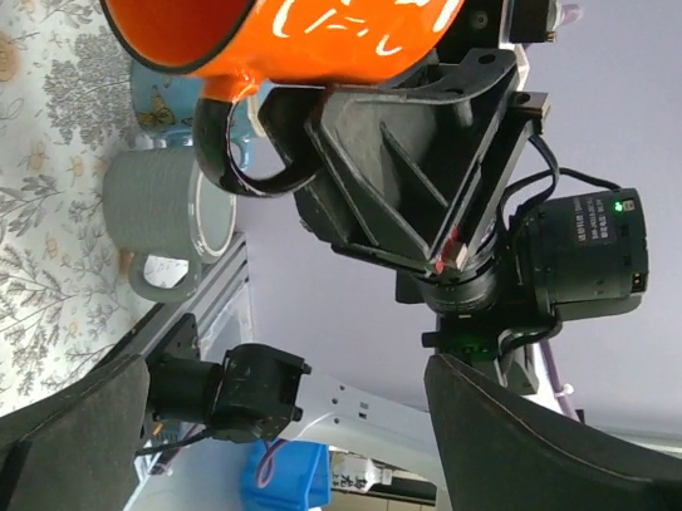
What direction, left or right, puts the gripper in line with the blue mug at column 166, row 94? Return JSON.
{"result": "left"}
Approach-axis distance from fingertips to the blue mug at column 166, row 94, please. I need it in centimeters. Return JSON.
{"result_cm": 35.3}
